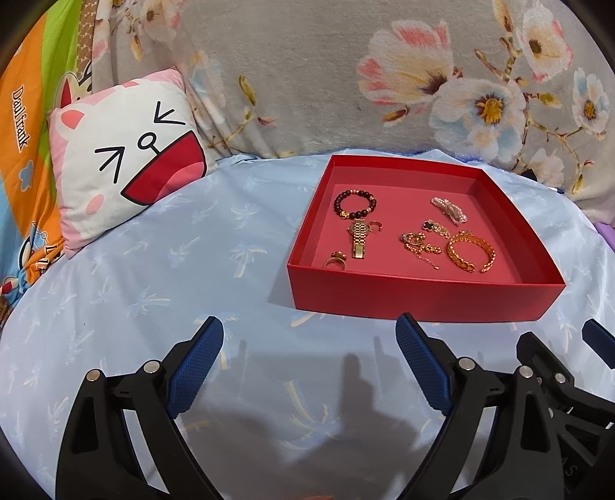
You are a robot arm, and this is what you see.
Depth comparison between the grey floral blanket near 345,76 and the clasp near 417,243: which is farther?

the grey floral blanket

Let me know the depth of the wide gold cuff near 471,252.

21.6 cm

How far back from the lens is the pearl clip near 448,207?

26.8 cm

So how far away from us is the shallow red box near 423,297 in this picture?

14.6 cm

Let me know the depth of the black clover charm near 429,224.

25.2 cm

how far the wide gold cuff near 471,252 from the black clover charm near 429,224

6.2 cm

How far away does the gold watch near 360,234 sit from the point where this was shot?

24.2 cm

